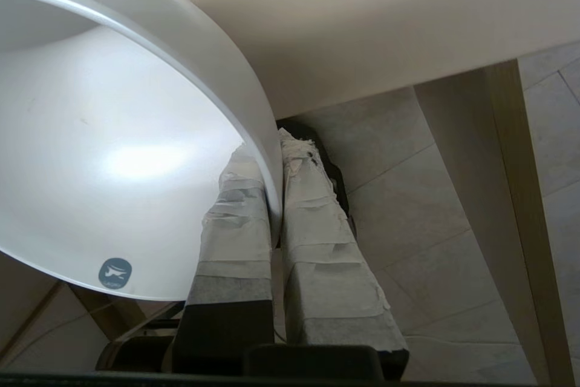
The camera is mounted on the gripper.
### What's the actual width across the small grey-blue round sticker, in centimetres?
1.2 cm

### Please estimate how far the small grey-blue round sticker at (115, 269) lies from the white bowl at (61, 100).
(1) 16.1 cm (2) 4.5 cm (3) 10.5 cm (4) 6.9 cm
4

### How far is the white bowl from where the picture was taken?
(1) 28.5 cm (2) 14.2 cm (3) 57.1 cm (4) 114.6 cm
2

